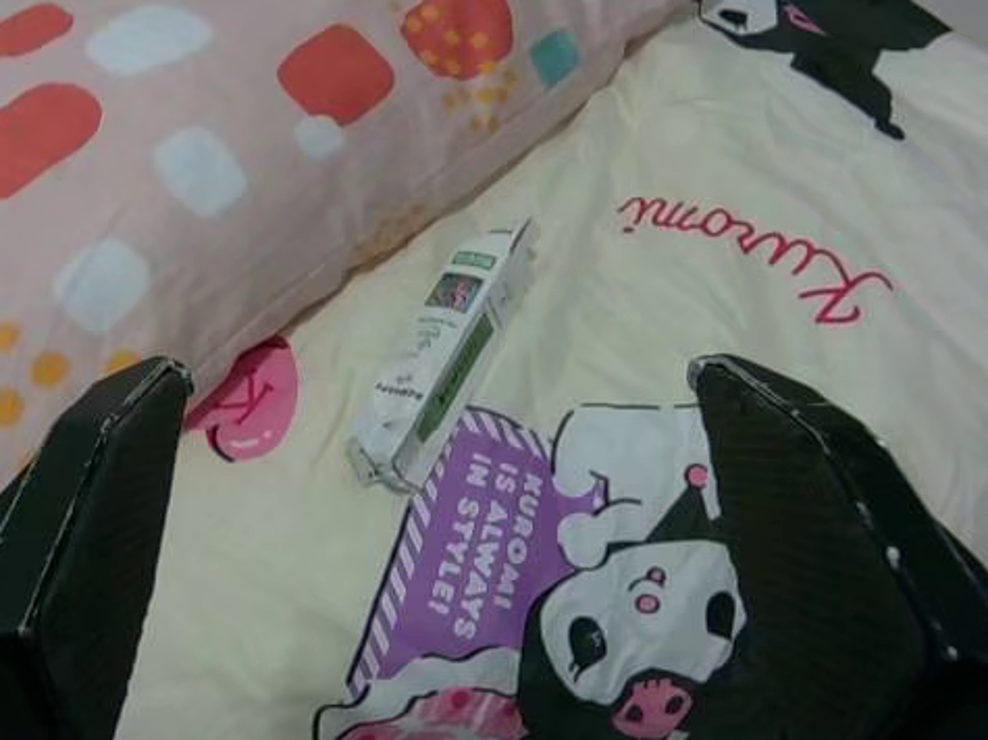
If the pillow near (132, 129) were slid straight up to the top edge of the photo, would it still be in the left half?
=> yes
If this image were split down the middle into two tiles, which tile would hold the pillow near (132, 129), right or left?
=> left
